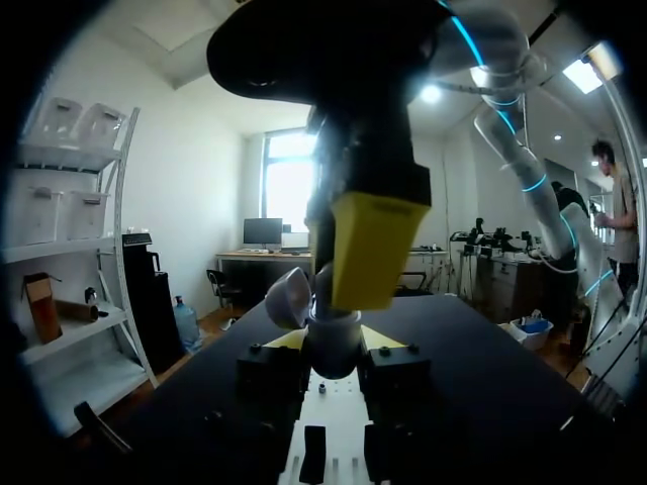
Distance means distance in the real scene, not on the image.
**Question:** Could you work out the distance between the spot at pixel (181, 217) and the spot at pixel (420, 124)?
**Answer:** around 304 centimetres

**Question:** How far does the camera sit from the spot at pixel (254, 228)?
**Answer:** around 266 centimetres

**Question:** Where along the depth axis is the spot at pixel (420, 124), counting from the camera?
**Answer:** around 232 centimetres

